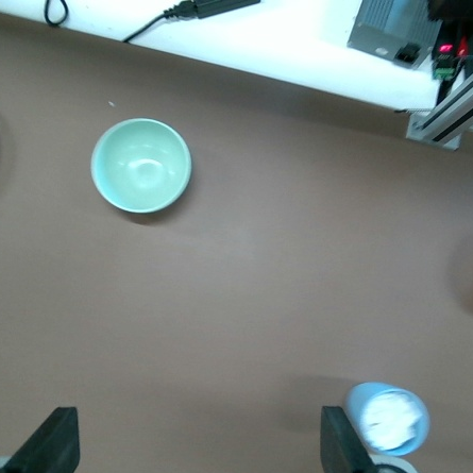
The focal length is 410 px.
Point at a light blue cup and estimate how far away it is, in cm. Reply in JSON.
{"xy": [361, 393], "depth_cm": 55.1}
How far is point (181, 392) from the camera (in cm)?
59.5
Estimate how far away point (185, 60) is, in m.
0.64
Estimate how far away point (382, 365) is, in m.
0.60
